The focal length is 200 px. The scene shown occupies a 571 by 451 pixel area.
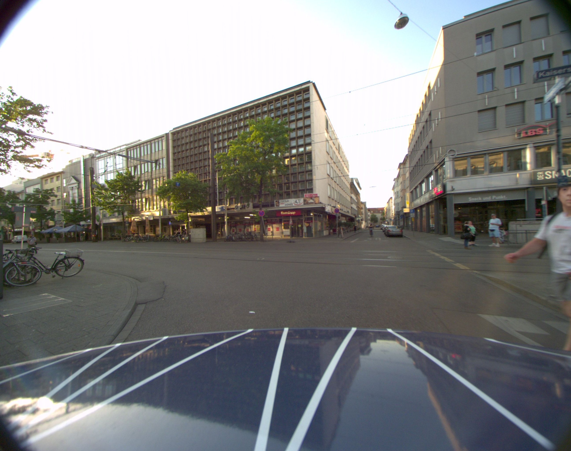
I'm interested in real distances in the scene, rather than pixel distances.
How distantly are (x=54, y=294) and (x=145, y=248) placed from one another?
1577 centimetres

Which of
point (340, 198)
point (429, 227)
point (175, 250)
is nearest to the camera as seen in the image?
point (175, 250)

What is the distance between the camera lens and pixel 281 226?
25398mm

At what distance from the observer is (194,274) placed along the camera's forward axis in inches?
301

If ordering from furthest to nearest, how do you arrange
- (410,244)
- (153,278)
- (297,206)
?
(297,206), (410,244), (153,278)

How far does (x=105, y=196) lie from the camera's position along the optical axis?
29.6m

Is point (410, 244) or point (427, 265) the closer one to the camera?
point (427, 265)

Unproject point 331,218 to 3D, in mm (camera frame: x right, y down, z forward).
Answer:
(7461, -1478, 33407)

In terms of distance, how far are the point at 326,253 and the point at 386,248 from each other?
4.35 metres

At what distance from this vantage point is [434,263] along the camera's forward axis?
8.34 m

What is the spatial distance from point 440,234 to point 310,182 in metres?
15.0

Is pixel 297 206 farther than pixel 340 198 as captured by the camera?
No

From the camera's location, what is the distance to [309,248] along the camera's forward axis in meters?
15.0

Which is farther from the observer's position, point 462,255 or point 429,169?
point 429,169

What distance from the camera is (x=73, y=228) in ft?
126

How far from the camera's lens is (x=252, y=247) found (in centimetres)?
1728

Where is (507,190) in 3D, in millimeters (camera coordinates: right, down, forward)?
(18025, -3014, 16397)

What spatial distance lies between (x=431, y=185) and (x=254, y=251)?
925 inches

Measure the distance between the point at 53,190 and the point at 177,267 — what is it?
59.7 meters

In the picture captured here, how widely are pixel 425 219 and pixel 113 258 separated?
34675 mm

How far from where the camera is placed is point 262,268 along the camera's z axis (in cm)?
831

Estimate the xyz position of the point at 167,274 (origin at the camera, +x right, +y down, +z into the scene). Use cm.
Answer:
(-475, 185, 799)

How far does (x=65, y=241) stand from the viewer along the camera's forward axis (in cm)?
3767
